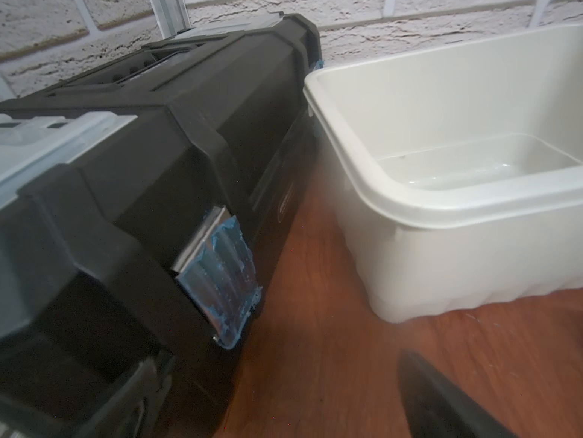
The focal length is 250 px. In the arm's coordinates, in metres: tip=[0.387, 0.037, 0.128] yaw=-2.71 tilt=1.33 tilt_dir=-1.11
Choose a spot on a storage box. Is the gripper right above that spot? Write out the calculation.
Storage box: pixel (487, 142)
Spot straight below the gripper: (305, 437)
Offset right in the image ≈ 0.259 m
Offset up in the image ≈ 0.271 m
Image right, in the arm's axes = (cos(yaw), sin(yaw)) = (cos(-2.71), sin(-2.71)) = (-0.908, -0.418)
Image up, in the arm's axes = (-sin(yaw), cos(yaw)) = (0.418, -0.908)
Move = offset right × image right + offset up × image up = 0.259 × (-0.908, -0.418) + 0.271 × (0.418, -0.908) = (-0.122, -0.354) m
New position = tip + move = (0.387, 0.037) + (-0.122, -0.354) = (0.265, -0.317) m
Distance to move = √((-0.122)² + (-0.354)²) = 0.374 m
Lined up (within 0.02 m)? 0.374 ≥ 0.02, so no
